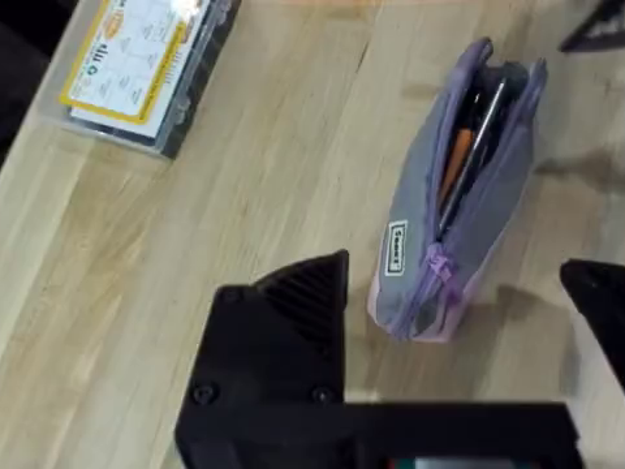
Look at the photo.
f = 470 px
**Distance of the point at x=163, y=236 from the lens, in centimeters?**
About 44.3 cm.

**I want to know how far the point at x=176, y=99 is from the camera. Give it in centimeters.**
About 43.4 cm.

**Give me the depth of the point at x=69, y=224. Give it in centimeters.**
About 46.7 cm.

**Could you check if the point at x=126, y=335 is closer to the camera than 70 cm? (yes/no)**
Yes.

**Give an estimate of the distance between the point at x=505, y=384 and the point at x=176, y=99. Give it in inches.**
About 14.4 in.

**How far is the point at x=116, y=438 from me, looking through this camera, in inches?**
About 16.2 in.

